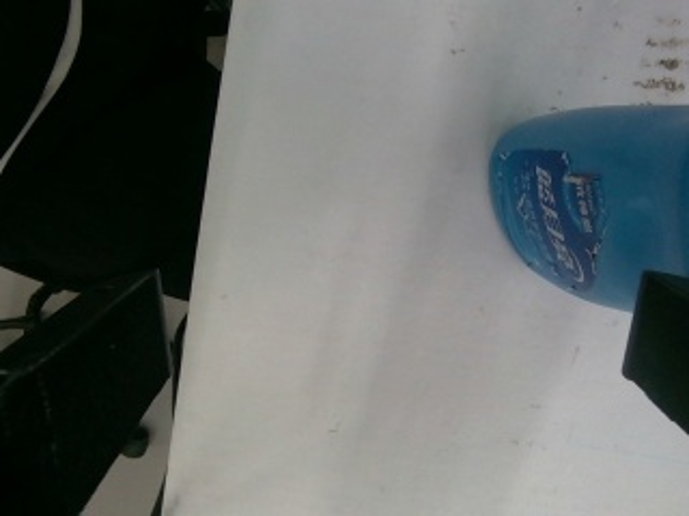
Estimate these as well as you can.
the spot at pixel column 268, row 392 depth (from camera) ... 29 centimetres
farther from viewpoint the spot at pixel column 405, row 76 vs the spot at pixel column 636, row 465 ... the spot at pixel column 636, row 465
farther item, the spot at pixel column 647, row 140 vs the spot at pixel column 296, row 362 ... the spot at pixel column 296, row 362
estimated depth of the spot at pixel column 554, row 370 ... 29 centimetres
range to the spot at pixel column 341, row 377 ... 29 centimetres
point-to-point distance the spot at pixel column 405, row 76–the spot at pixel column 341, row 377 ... 18 centimetres
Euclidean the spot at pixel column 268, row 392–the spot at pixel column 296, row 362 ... 3 centimetres
